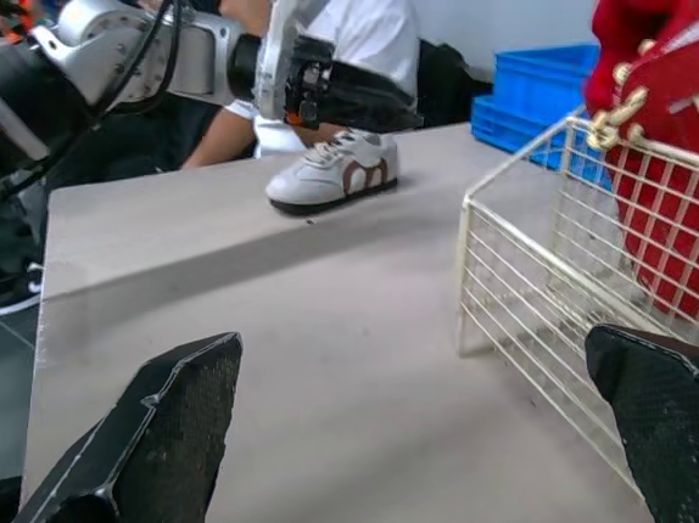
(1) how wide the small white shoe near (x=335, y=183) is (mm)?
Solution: 67
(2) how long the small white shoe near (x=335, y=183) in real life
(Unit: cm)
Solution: 15.1
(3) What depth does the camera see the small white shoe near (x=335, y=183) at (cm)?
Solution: 49.2
